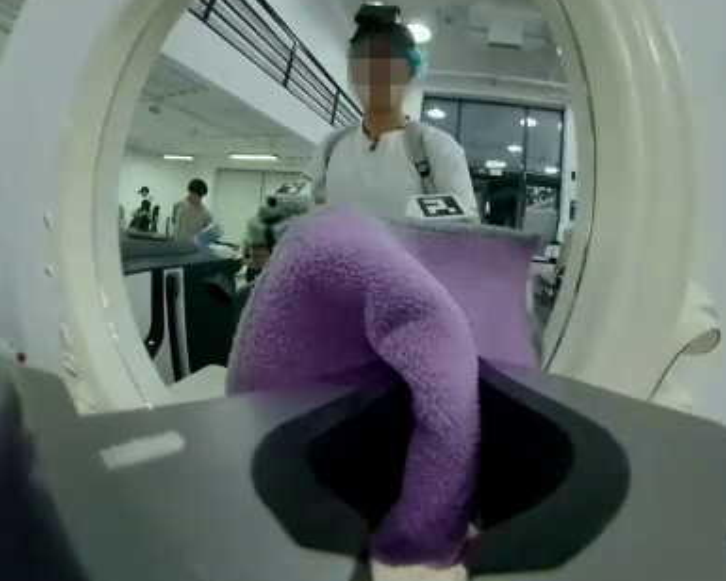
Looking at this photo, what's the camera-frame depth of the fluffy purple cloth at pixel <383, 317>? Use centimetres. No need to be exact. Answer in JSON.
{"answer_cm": 9}
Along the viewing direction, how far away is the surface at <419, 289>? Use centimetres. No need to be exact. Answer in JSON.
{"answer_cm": 9}
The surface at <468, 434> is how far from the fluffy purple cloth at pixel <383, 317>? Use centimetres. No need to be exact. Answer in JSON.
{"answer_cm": 5}
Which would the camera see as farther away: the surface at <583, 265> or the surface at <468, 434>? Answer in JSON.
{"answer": "surface at <583, 265>"}
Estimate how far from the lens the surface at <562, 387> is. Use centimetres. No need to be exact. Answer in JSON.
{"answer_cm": 7}
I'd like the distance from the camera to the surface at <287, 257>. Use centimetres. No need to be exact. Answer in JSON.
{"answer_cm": 10}
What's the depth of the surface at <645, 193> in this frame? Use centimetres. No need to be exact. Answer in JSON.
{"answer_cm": 9}
